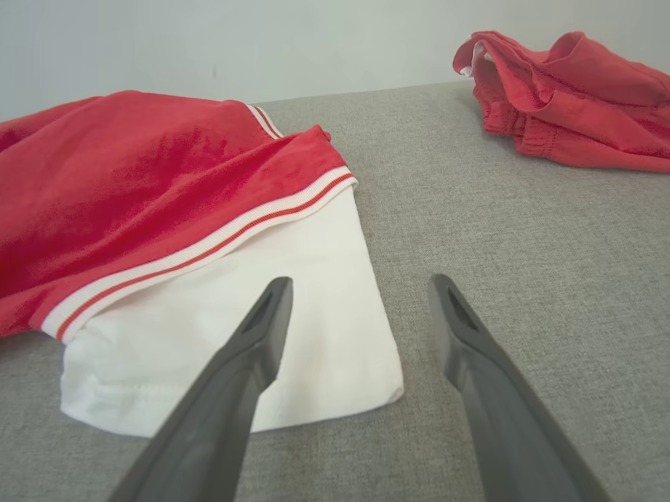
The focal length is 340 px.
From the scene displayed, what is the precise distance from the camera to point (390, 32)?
0.487 metres

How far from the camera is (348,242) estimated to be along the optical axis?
172 mm

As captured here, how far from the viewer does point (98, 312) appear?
5.65 inches

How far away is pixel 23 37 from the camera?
0.506 metres

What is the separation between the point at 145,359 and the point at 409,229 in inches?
5.27

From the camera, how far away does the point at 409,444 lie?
110mm

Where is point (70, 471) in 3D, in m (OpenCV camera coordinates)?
(-0.095, 0.079, 0.122)

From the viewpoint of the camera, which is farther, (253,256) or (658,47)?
(658,47)

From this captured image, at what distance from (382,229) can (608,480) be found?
139 mm

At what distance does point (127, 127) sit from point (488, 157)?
21.6cm

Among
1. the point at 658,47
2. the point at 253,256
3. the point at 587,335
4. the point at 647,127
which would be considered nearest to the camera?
the point at 587,335

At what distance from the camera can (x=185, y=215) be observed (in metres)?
0.189

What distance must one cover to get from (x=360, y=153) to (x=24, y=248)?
0.618ft

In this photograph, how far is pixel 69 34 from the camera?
0.504 metres

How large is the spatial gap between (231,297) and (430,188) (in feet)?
0.422

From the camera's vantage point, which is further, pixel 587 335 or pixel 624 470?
pixel 587 335

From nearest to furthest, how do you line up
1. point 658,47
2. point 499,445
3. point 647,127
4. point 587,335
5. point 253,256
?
point 499,445 < point 587,335 < point 253,256 < point 647,127 < point 658,47

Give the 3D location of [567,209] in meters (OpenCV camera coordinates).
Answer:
(0.130, -0.024, 0.178)

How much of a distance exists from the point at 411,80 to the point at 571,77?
0.368m

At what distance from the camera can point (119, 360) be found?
0.135 meters

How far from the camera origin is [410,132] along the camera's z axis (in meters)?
0.265

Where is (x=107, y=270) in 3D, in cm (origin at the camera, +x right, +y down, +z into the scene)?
(-10.0, 0.9, 16.0)

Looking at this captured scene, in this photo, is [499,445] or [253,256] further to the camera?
[253,256]
